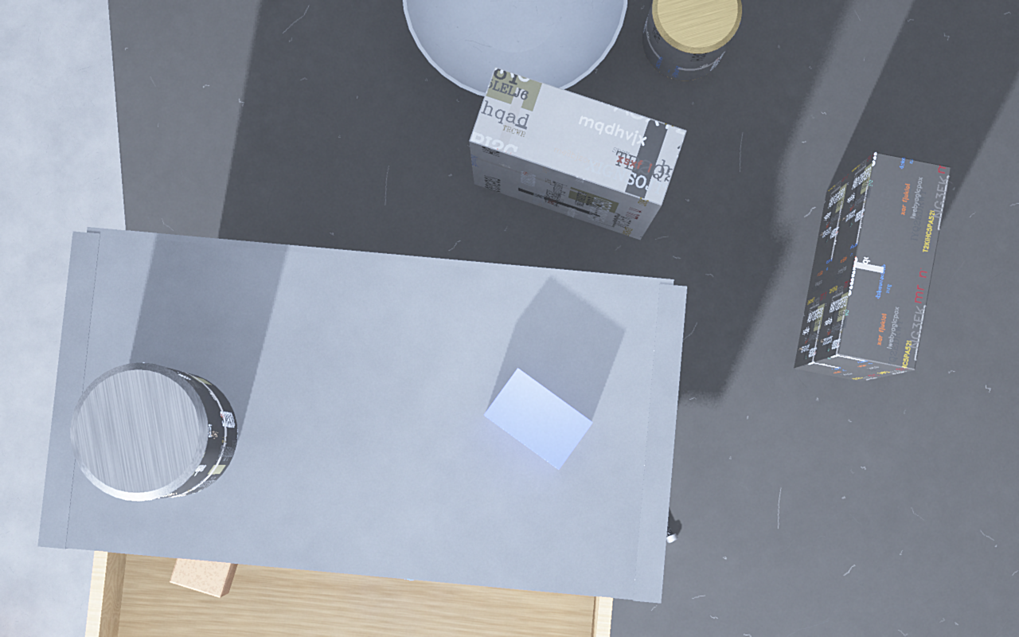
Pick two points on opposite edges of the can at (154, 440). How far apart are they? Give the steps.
Real size ≈ 7.2 cm
Endpoints: (147, 363), (160, 498)
Size in the image = √((160 − 147)² + (498 − 363)²) = 136 px
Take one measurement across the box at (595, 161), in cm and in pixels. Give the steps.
Real size ≈ 15.3 cm
Endpoints: (476, 122), (667, 186)
Size in the image = √((667 − 476)² + (186 − 122)²) = 201 px
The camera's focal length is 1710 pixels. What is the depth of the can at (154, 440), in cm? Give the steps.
Distance = focal length × real size / size in the image = 1710 × 7.2 / 136 = 90.5 cm
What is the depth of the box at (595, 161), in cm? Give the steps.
Distance = focal length × real size / size in the image = 1710 × 15.3 / 201 = 130.2 cm
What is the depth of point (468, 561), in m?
1.016
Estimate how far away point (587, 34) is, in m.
1.488
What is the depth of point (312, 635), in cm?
109.7
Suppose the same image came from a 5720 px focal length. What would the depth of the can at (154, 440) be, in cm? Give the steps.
Distance = focal length × real size / size in the image = 5720 × 7.2 / 136 = 302.8 cm
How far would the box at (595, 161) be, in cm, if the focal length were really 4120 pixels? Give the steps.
Distance = focal length × real size / size in the image = 4120 × 15.3 / 201 = 313.6 cm
